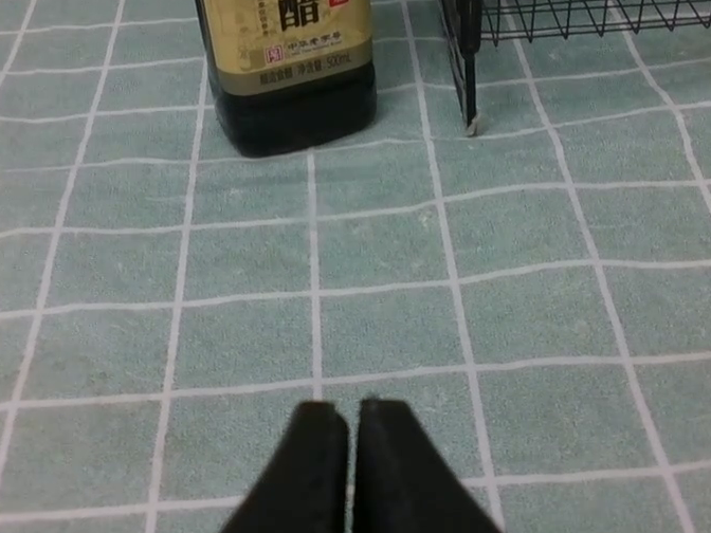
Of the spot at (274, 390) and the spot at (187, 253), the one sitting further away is the spot at (187, 253).
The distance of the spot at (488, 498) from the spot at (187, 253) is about 5.7 in.
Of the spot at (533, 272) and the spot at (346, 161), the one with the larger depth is the spot at (346, 161).
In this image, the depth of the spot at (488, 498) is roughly 10.6 in.
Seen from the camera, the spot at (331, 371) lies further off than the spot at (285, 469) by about 8.3 in.
